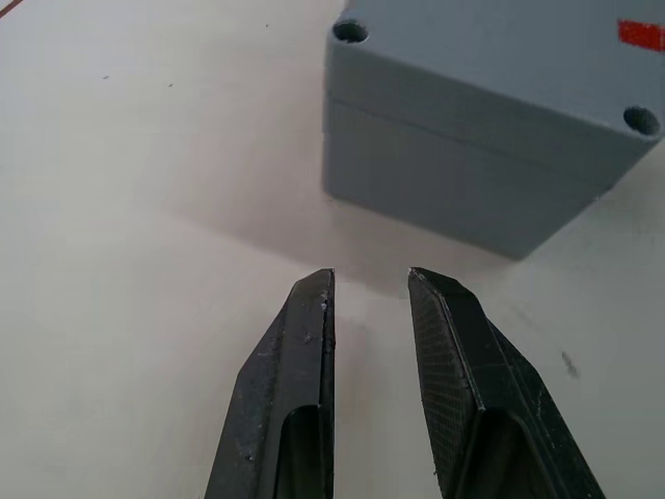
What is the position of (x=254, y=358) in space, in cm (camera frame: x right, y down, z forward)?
(-1.3, 1.8, 6.8)

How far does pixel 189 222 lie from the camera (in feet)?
0.40

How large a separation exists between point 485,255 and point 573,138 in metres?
0.05

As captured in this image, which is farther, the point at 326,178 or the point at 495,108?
the point at 326,178

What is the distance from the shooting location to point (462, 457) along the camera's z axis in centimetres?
6.1

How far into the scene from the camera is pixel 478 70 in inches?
3.23

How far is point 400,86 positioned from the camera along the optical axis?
0.280 ft

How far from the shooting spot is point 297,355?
6.5cm

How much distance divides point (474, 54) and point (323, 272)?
0.06m

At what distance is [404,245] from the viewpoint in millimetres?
124

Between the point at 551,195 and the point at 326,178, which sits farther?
the point at 326,178

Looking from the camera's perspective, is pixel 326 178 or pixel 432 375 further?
pixel 326 178

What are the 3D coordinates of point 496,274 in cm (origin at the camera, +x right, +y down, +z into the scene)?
(4.9, 0.8, 12.2)

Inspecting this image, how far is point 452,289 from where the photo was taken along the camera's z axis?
0.08 m

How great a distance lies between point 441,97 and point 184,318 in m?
0.08

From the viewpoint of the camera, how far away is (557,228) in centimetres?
10.9

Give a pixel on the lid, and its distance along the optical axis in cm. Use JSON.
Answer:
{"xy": [499, 62], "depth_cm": 8.3}

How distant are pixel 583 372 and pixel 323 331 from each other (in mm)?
84
